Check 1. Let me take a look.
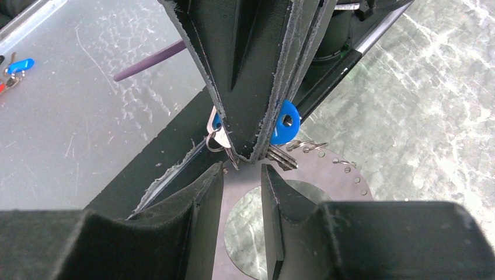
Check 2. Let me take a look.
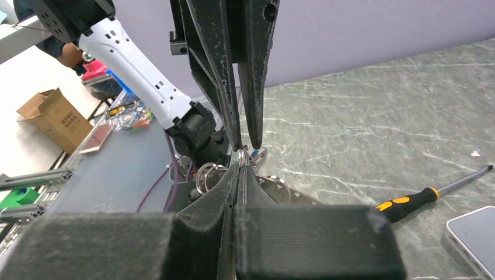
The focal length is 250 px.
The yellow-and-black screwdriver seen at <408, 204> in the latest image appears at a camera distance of 353 mm.
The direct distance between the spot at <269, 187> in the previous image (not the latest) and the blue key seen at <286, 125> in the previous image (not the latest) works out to 34 mm.
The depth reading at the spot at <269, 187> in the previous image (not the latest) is 103 mm.
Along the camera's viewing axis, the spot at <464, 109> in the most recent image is 462 mm out.
